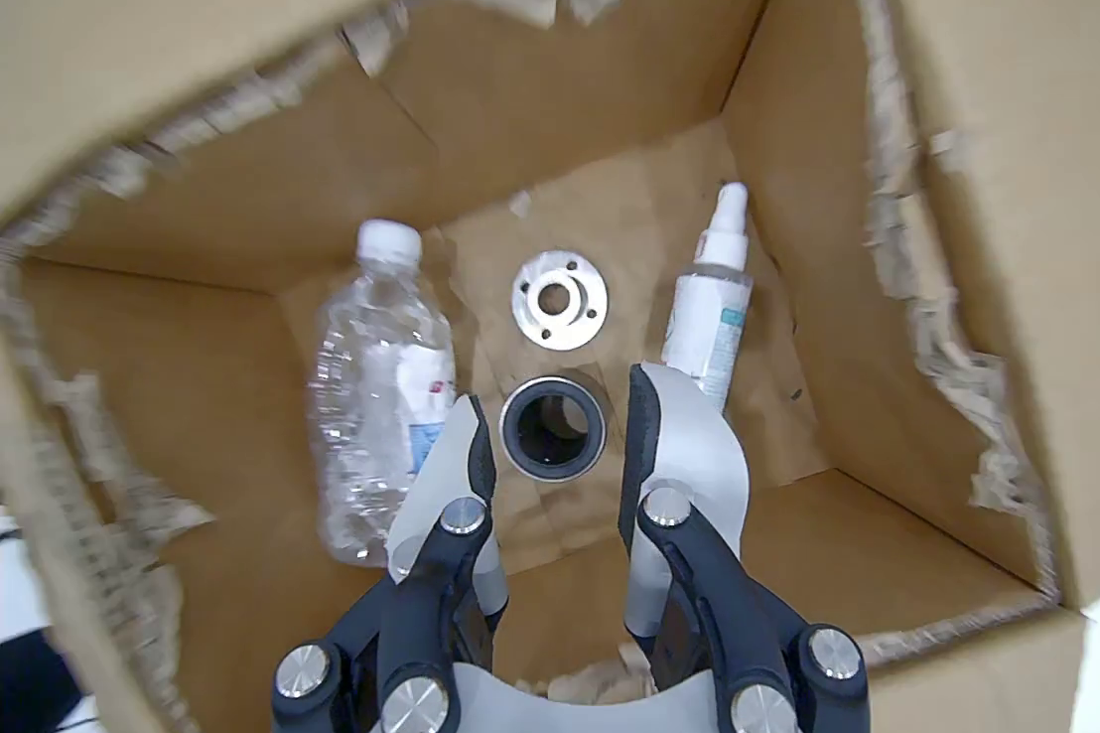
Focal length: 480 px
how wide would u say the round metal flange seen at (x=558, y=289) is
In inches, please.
2.2 inches
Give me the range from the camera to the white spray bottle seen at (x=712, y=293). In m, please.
0.243 metres
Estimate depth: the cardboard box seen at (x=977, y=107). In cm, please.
12.1 centimetres
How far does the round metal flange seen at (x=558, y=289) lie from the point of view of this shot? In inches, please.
11.1 inches
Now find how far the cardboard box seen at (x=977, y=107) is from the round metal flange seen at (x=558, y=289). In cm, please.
20.8 centimetres
